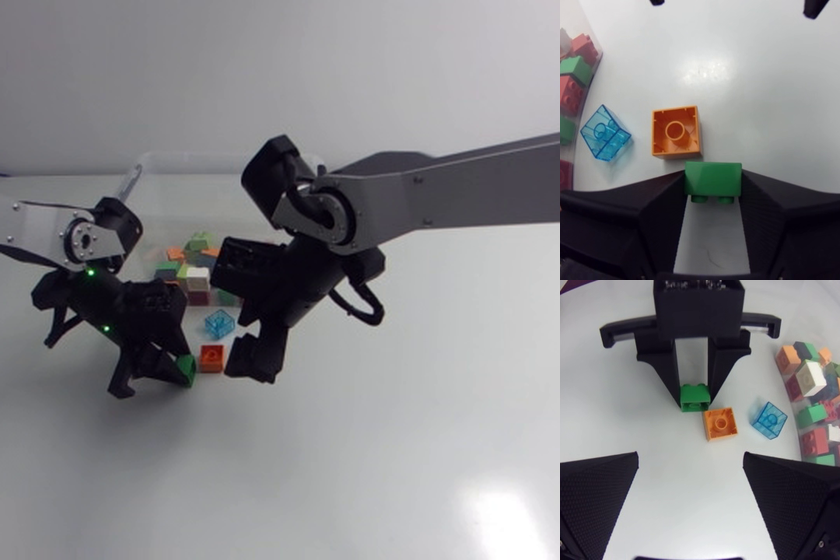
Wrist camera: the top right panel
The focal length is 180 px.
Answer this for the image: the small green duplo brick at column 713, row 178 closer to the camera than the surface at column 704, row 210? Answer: Yes
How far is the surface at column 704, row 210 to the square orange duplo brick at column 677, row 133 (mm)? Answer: About 59mm.
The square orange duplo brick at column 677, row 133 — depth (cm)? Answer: Looks like 12.2cm.
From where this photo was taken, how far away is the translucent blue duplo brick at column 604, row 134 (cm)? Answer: Depth: 12.4cm.
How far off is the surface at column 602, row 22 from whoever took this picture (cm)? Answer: The camera is 19.7cm from the surface at column 602, row 22.
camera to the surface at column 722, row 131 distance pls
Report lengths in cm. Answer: That's 13.4cm.
